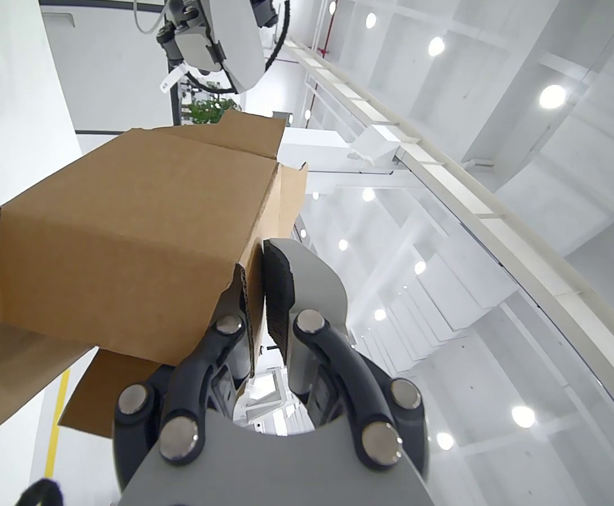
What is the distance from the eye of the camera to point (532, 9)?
3.708m

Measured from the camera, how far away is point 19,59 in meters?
0.358

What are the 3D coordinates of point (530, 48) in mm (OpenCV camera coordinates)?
(3202, -2917, 3813)

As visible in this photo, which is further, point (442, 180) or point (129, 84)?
point (442, 180)

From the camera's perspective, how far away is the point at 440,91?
509.3 cm

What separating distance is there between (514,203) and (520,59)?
6.926 feet

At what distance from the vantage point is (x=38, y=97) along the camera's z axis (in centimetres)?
41.8

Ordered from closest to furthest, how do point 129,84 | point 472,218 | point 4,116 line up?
point 4,116 → point 129,84 → point 472,218

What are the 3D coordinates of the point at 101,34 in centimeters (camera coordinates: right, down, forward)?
(-55.9, -60.1, 65.8)

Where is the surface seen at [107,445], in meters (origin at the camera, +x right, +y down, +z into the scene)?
(-1.704, 1.647, 2.020)

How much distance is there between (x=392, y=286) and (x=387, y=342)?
1.342 m

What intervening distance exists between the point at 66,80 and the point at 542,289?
434.5cm

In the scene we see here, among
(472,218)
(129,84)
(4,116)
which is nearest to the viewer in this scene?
(4,116)

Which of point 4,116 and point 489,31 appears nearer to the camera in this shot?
point 4,116

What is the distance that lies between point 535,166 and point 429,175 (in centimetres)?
151.7

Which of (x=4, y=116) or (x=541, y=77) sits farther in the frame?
(x=541, y=77)

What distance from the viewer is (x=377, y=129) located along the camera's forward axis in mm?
4653

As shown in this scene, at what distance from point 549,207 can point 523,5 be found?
297.9cm

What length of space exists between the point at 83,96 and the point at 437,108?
585.1cm

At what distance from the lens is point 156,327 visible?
9.9 cm

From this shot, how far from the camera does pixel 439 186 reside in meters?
4.171

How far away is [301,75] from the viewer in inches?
283.40

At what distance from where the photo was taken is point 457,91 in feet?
15.832
